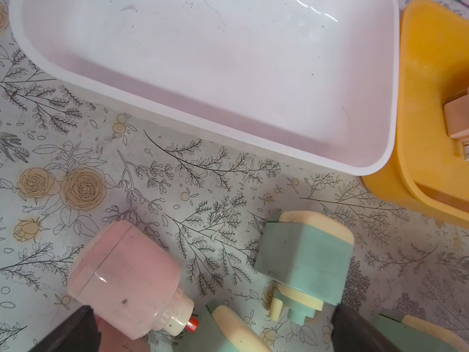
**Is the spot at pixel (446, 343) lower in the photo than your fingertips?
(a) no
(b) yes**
(b)

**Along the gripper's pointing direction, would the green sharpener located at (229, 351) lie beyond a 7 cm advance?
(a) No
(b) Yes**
(a)

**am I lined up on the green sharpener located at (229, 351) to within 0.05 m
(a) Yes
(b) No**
(b)

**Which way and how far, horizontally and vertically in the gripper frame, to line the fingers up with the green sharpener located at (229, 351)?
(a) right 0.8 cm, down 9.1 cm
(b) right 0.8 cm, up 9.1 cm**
(a)

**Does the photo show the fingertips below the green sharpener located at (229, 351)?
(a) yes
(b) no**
(b)

